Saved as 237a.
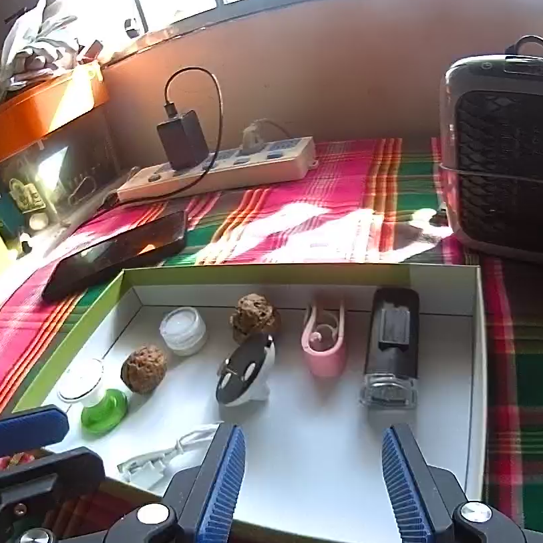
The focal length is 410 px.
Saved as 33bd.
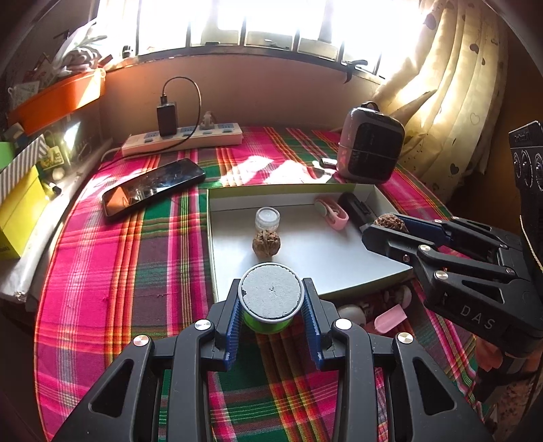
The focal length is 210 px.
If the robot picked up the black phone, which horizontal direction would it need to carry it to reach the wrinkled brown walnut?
Right.
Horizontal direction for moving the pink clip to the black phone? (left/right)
Left.
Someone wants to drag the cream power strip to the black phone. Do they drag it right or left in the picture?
Left.
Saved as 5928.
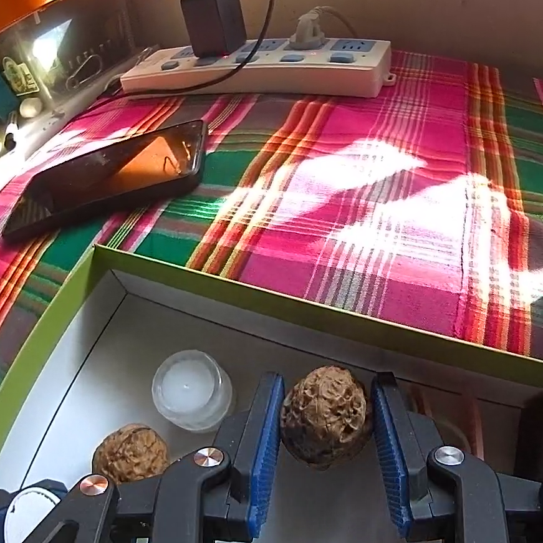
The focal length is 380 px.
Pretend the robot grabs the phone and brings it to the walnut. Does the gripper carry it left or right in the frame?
Right.
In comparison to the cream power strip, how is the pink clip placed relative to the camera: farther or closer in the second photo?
Closer.
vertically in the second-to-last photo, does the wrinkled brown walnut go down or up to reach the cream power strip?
Up.
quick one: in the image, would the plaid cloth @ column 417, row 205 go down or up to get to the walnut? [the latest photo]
Down.
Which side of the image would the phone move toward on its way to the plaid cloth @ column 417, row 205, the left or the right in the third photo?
Right.
